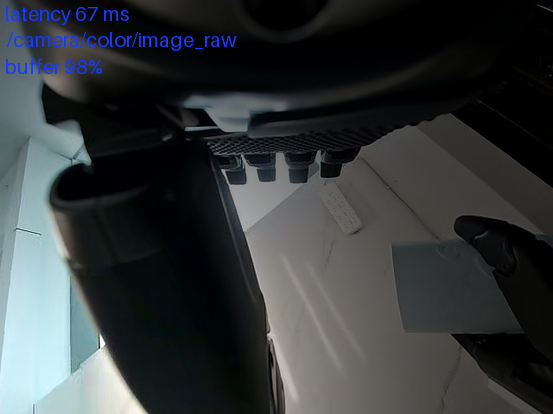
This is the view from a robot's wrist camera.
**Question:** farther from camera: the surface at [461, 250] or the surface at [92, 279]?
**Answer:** The more distant is the surface at [461, 250].

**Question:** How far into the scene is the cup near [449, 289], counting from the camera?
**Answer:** 0.174 m from the camera.

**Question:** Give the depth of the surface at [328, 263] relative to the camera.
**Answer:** 0.907 m or so.

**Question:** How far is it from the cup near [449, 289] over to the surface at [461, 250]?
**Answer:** Around 0.027 m, point to point.

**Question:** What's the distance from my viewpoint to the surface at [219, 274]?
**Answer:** 0.064 m or so.

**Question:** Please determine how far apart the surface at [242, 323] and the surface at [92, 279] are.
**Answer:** About 0.036 m apart.

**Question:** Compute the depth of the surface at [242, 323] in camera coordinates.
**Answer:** The surface at [242, 323] sits about 0.069 m away.

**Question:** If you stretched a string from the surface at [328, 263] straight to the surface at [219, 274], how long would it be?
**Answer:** Straight line: 0.876 m.

